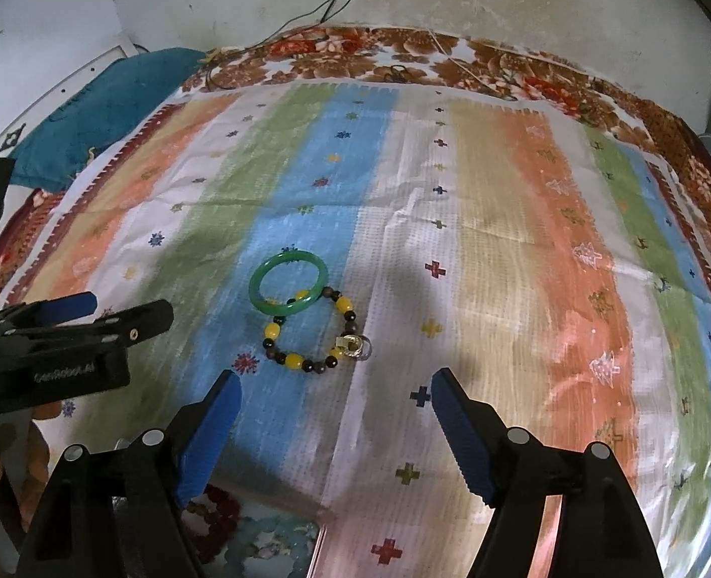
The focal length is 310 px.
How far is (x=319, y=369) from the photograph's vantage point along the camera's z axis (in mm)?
226

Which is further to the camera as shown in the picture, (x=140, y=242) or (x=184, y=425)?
(x=140, y=242)

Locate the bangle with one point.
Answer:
(289, 289)

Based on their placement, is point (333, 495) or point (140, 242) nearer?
point (333, 495)

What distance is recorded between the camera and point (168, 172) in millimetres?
406

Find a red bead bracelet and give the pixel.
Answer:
(214, 520)

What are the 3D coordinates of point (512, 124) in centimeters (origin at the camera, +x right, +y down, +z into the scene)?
(28.3, -29.4, 44.3)

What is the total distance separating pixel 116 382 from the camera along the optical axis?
0.09 m

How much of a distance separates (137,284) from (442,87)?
63.8 centimetres

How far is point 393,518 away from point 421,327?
0.479 feet

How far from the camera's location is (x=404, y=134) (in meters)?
0.41

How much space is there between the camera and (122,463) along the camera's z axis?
0.186ft

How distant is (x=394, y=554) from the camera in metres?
0.14

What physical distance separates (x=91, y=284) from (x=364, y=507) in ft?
1.29

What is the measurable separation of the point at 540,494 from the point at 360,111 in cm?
53.1

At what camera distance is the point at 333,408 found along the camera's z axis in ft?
0.70

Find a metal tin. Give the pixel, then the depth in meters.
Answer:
(267, 548), 0.149 meters

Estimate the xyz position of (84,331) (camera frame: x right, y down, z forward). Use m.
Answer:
(-0.110, 0.016, 0.089)

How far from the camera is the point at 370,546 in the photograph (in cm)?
14.9

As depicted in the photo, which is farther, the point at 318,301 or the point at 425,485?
the point at 318,301
